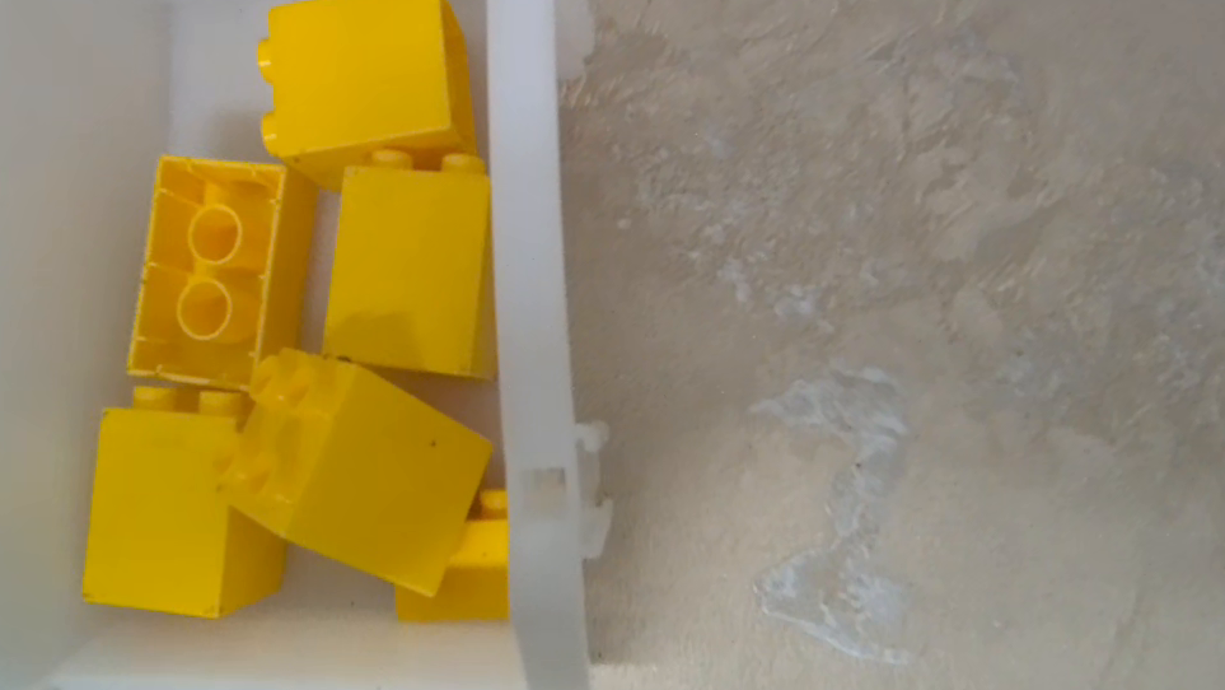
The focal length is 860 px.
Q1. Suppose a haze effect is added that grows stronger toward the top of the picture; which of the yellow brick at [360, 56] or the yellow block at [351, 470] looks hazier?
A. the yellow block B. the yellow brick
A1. B

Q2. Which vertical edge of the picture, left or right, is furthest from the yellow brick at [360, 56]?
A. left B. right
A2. B

